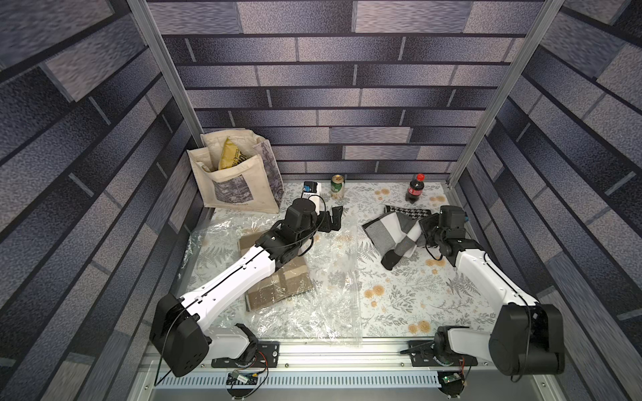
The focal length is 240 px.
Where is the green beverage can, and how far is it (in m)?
(337, 181), 1.086 m
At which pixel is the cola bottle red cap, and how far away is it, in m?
(416, 187), 1.068 m
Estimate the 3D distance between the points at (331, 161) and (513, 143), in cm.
71.9
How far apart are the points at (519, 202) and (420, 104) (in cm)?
50.4
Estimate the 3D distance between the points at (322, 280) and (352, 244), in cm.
18.6
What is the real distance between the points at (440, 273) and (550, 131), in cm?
57.1
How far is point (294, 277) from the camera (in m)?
0.868
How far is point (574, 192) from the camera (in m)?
0.653
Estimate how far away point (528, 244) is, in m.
0.803
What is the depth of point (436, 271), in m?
0.930
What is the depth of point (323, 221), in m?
0.676
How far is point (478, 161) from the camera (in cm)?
107.1
